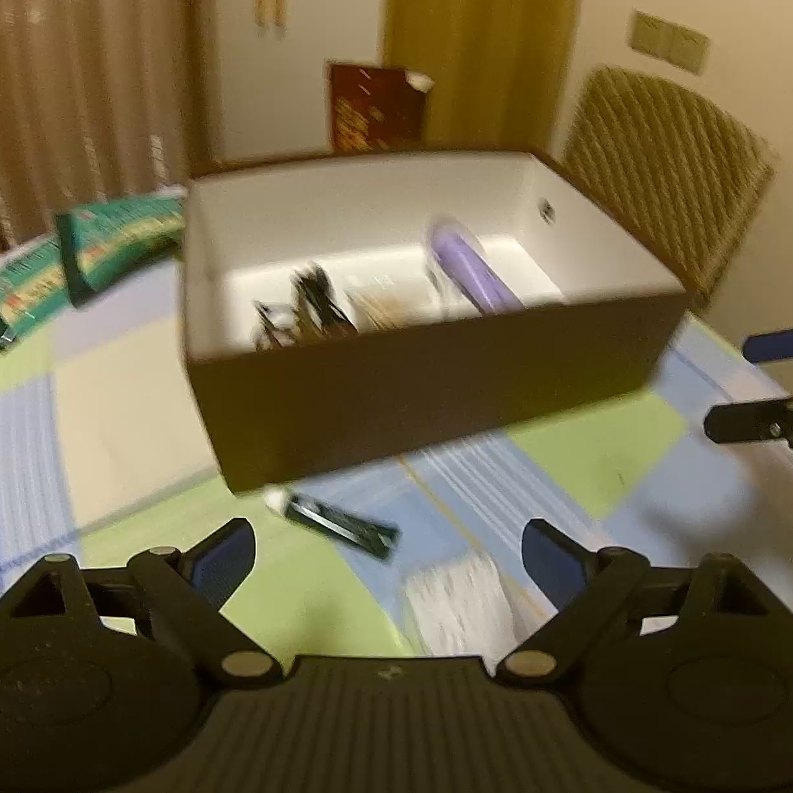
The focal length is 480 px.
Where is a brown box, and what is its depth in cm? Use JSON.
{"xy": [432, 397], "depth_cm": 27.6}
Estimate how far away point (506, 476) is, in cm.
31.6
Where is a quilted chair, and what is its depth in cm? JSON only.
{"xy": [665, 170], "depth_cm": 73.7}
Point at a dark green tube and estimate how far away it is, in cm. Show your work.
Position in the image: (341, 517)
Opposite edges: (263, 501), (397, 546)
Size in the image = sqrt((397 - 263)^2 + (546 - 501)^2) = 141 px
True size ≈ 8.6 cm
Depth = focal length * true size / size in the image = 480 * 8.6 / 141 = 29.3 cm
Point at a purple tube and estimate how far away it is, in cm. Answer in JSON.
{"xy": [471, 274], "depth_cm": 42.1}
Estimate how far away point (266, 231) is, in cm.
41.4
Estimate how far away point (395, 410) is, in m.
0.274
